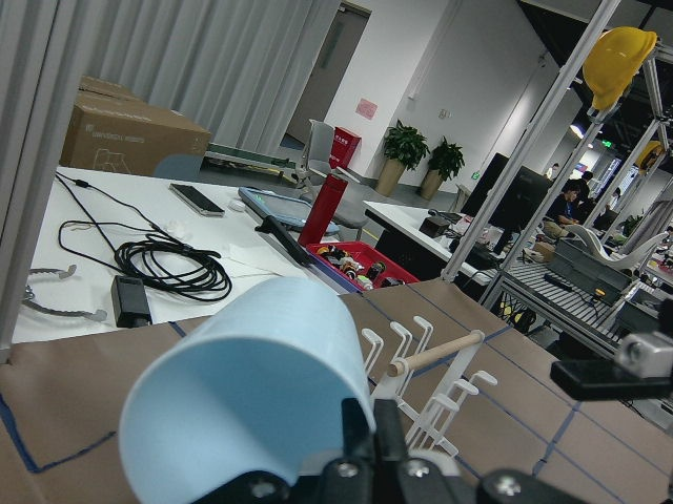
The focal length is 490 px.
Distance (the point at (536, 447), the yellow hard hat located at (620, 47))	1.354 m.
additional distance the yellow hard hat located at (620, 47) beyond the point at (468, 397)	0.676 m.
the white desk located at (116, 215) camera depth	1.066 m.
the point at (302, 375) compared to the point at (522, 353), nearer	The point at (302, 375).
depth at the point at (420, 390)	0.819 m.
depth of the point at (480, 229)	1.361 m.
